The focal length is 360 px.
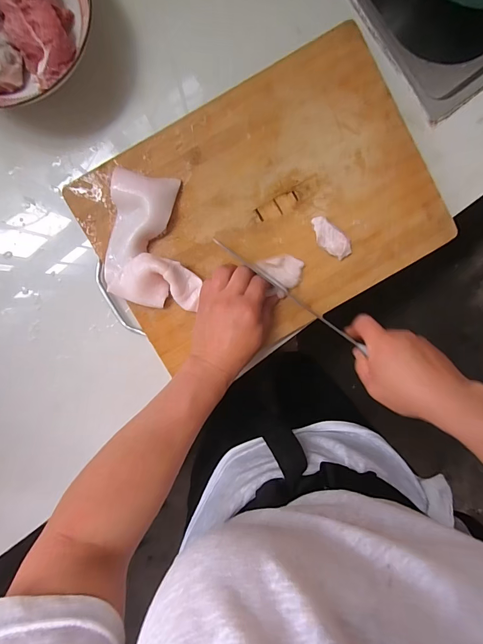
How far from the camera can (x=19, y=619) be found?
213 millimetres

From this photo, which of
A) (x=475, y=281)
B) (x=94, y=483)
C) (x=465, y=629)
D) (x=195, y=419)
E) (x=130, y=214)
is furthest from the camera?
(x=475, y=281)

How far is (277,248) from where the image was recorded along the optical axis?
1.417ft

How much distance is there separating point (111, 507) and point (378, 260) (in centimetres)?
38.1

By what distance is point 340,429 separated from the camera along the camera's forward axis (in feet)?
1.403

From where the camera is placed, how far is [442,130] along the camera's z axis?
43.8 cm

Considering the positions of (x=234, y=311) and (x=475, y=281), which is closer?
(x=234, y=311)

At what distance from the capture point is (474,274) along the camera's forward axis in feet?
3.837

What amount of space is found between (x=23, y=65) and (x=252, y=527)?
483 mm

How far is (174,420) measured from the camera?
1.103 feet

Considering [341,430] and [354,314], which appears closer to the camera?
[341,430]

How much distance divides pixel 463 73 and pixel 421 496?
1.639 feet

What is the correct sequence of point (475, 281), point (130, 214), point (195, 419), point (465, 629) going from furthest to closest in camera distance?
point (475, 281) → point (130, 214) → point (195, 419) → point (465, 629)

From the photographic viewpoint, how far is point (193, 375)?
0.365m

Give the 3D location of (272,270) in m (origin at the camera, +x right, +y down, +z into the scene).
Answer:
(0.036, -0.061, 0.426)

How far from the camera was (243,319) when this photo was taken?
0.372 metres

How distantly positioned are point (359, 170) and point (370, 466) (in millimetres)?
332

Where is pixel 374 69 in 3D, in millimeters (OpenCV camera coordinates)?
(152, -289, 410)

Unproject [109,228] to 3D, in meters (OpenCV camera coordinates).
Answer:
(-0.155, -0.109, 0.420)

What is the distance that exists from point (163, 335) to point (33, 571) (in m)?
0.249

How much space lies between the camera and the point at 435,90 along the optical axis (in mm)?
437

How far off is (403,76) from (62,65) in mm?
386
